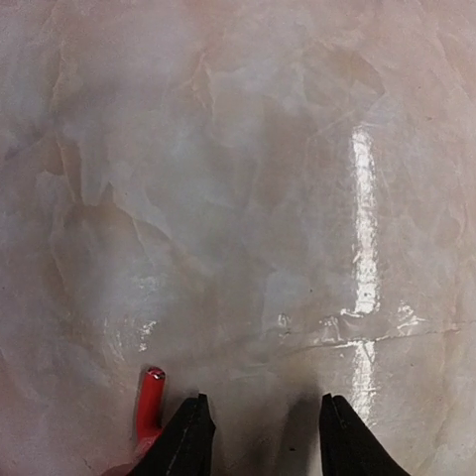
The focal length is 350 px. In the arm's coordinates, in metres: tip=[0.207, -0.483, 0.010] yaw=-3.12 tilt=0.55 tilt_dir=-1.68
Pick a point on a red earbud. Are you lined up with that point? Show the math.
Red earbud: at (151, 400)
Where the gripper would land: (263, 406)
Offset right in the image ≈ -0.034 m
Offset up in the image ≈ 0.004 m
Image right, in the arm's axes = (cos(yaw), sin(yaw)) = (cos(-3.12), sin(-3.12)) = (-1.000, -0.022)
Image up, in the arm's axes = (-sin(yaw), cos(yaw)) = (0.022, -1.000)
Move = offset right × image right + offset up × image up = -0.034 × (-1.000, -0.022) + 0.004 × (0.022, -1.000) = (0.034, -0.003) m
New position = tip + move = (0.207, -0.483) + (0.034, -0.003) = (0.241, -0.486) m
Distance to move = √(0.034² + (-0.003)²) = 0.034 m
Lined up (within 0.02 m)? 0.034 ≥ 0.02, so no
